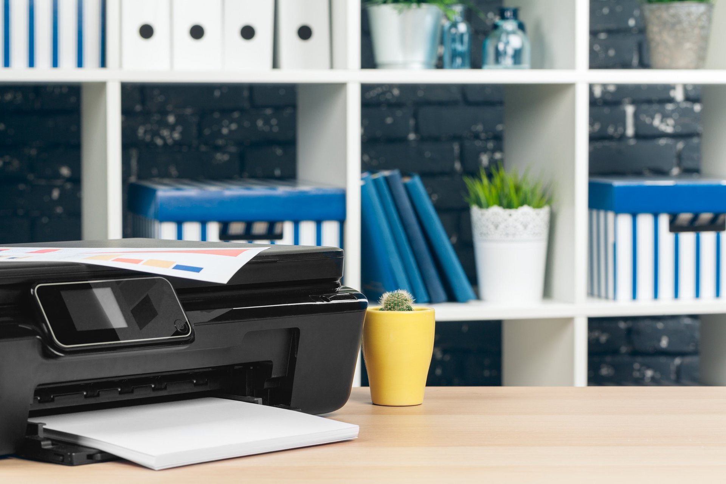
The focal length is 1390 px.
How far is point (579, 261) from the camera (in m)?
2.074
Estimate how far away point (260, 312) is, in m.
1.356
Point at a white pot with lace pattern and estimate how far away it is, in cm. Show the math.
Pixel: (510, 252)
Endpoints: (509, 208), (512, 303)
Apparent size = √((512 - 509)² + (303 - 208)²) = 95 px
Physical size ≈ 14.3 cm
Depth = focal length · physical size / apparent size = 1390 · 14.3 / 95 = 209.2 cm
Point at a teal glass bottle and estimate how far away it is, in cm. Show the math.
Pixel: (457, 41)
Endpoints: (456, 68), (458, 4)
Apparent size = √((458 - 456)² + (68 - 4)²) = 64 px
Physical size ≈ 9.7 cm
Depth = focal length · physical size / apparent size = 1390 · 9.7 / 64 = 210.7 cm
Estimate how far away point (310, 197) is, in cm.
201.9
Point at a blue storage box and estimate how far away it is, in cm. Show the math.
Pixel: (239, 211)
Endpoints: (128, 207), (345, 215)
Apparent size = √((345 - 128)² + (215 - 207)²) = 217 px
Physical size ≈ 31.3 cm
Depth = focal length · physical size / apparent size = 1390 · 31.3 / 217 = 200.5 cm
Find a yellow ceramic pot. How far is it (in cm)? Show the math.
Pixel: (398, 354)
Endpoints: (396, 405), (400, 311)
Apparent size = √((400 - 396)² + (405 - 311)²) = 94 px
Physical size ≈ 9.9 cm
Depth = focal length · physical size / apparent size = 1390 · 9.9 / 94 = 146.4 cm
